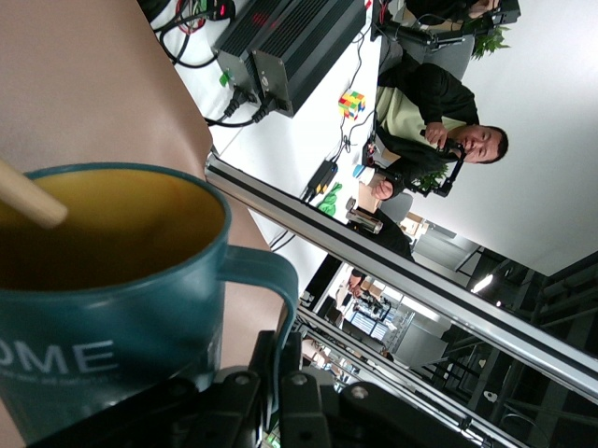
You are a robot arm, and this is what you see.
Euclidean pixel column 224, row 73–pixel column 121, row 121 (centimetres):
20
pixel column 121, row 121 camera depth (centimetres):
44
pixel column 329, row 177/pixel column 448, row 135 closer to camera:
pixel column 329, row 177
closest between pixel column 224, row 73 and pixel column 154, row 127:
pixel column 154, row 127
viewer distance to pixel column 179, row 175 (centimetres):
14
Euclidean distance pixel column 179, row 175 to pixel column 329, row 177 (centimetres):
107
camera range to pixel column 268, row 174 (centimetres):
88
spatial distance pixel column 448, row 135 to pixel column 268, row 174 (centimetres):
122
